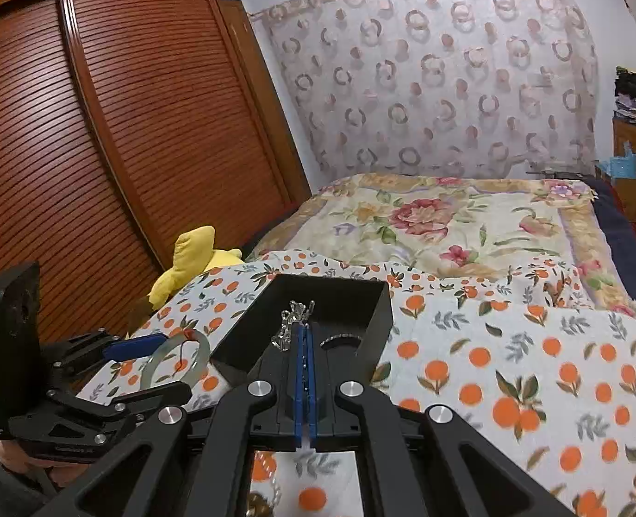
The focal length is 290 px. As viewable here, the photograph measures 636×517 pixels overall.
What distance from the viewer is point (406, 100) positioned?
5.460 feet

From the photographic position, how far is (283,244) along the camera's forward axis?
1.03m

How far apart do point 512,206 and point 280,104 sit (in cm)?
186.2

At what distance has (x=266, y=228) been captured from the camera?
1.22m

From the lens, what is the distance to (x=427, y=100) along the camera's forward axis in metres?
1.60

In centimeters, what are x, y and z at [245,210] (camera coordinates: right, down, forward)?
(-31.0, -20.7, 118.0)

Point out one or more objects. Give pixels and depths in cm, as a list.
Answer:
- slatted wooden wardrobe (98, 135): 61.6 cm
- yellow plush toy (195, 260): 64.8 cm
- floral quilt (445, 227): 91.2 cm

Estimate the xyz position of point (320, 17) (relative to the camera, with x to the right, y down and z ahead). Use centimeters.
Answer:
(4.5, -173.1, 150.7)

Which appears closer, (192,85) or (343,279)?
(343,279)

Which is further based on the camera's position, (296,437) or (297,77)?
(297,77)

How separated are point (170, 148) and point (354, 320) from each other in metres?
0.91

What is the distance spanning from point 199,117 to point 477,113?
64.71 inches

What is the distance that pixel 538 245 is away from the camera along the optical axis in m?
0.68

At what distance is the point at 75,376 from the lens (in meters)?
0.15

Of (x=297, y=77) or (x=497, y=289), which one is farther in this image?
(x=297, y=77)

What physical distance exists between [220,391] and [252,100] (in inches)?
49.16

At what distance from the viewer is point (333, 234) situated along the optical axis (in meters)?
1.05

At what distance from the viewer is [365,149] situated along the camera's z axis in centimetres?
203.0
